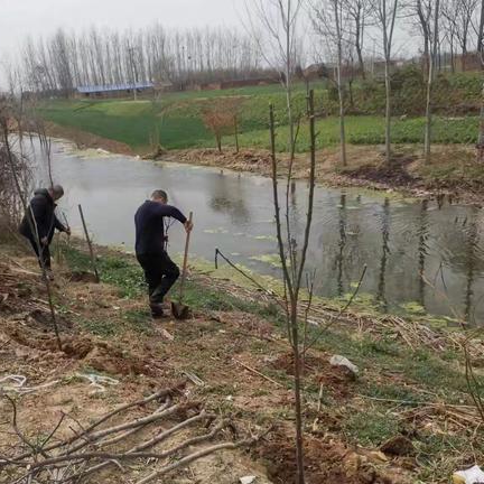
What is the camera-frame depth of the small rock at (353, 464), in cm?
368.8
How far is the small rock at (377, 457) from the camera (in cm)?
393.7
